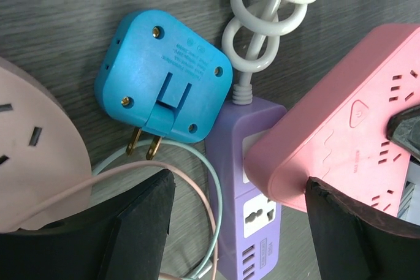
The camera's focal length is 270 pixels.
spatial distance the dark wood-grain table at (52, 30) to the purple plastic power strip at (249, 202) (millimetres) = 144
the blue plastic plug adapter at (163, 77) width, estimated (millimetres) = 64
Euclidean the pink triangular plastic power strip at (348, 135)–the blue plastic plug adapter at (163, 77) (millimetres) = 105
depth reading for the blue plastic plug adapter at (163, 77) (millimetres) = 130
